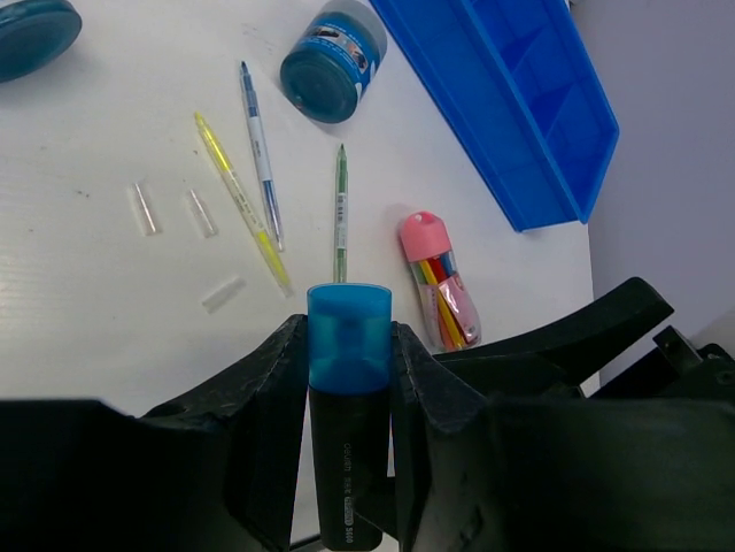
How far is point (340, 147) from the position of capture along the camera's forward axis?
0.392 m

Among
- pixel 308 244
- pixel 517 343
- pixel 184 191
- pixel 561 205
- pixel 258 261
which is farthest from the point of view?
pixel 561 205

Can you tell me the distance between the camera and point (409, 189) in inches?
17.43

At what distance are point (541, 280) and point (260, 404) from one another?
0.562 m

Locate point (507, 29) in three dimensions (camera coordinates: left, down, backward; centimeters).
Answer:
(-17.5, -31.4, -56.0)

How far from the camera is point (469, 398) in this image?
3.19 inches

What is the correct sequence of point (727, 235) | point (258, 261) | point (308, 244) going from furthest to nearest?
point (727, 235) > point (308, 244) > point (258, 261)

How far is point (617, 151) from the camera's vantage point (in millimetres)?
702

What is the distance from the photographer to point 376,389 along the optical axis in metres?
0.088

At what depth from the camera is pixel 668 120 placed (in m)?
0.648

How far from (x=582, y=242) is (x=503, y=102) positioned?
325 millimetres

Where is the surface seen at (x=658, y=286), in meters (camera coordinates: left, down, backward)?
(-0.423, 0.010, -0.650)

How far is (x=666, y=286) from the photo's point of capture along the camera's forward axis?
0.642 meters

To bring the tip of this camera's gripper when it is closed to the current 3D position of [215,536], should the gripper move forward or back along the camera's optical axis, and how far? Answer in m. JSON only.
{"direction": "back", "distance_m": 0.112}

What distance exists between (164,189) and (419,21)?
0.292m

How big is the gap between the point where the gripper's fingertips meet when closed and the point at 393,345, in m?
0.023

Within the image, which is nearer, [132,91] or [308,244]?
[132,91]

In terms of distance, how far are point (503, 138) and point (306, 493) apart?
0.470m

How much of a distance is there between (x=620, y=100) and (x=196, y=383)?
73.9 cm

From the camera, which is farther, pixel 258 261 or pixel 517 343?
pixel 258 261

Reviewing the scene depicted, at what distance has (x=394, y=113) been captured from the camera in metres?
0.440

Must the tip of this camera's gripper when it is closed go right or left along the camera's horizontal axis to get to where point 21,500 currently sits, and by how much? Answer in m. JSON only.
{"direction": "left", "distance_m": 0.018}

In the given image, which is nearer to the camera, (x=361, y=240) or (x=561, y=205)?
(x=361, y=240)

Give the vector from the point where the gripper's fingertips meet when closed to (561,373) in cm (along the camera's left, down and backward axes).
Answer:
(-8.5, 2.1, -3.3)

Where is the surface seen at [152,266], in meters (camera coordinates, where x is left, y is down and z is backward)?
(0.136, -0.009, -0.284)

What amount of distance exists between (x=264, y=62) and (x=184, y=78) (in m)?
0.070

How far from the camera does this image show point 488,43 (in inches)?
15.94
